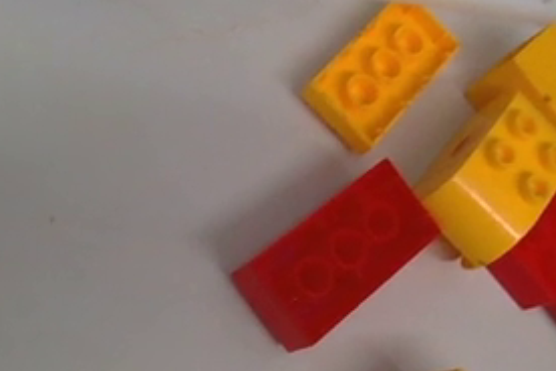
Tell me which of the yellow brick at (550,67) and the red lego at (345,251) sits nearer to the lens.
the red lego
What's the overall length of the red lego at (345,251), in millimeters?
around 64 millimeters
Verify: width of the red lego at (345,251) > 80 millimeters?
no
